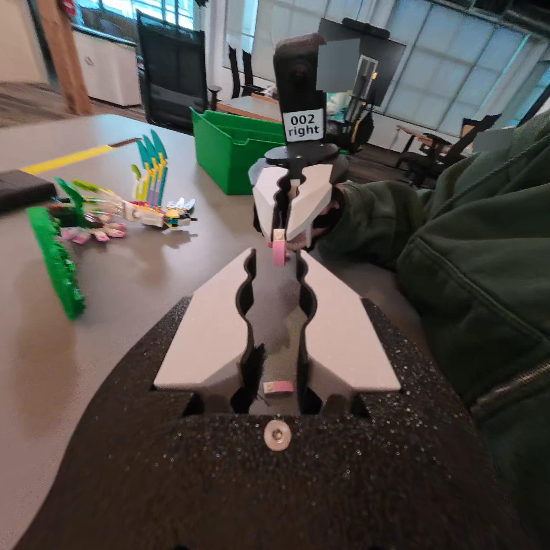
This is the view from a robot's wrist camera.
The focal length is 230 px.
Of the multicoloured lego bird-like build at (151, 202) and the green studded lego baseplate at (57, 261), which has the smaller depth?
The green studded lego baseplate.
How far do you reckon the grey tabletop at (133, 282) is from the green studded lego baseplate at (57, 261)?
8 cm.
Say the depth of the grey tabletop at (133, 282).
24 cm.
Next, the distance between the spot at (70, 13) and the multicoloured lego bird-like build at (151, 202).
374 cm.
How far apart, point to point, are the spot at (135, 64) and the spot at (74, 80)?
131 cm.
